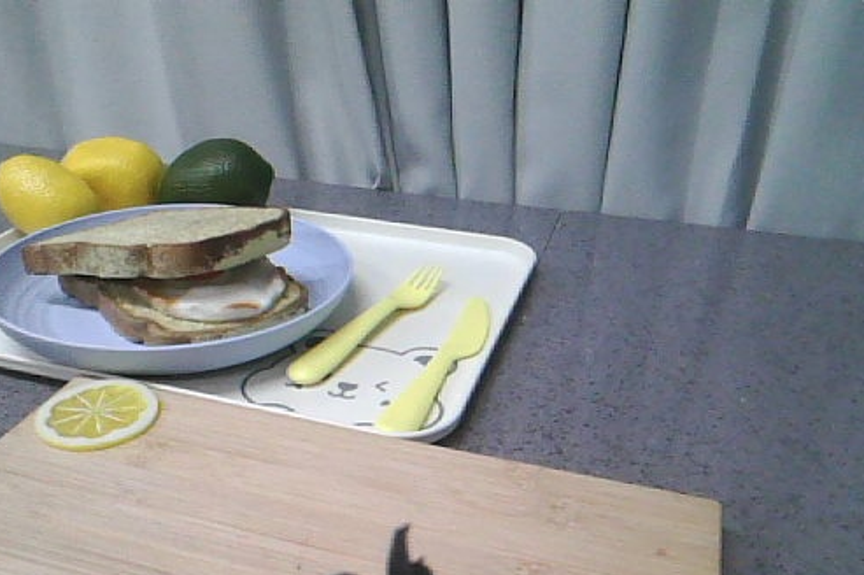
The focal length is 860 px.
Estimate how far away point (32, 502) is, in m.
0.380
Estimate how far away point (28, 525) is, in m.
0.368
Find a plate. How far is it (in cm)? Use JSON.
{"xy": [27, 305], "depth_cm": 53.0}
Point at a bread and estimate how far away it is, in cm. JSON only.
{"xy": [190, 241], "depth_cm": 47.0}
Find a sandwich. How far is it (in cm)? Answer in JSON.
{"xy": [174, 276], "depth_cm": 47.3}
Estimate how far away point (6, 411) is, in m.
0.457
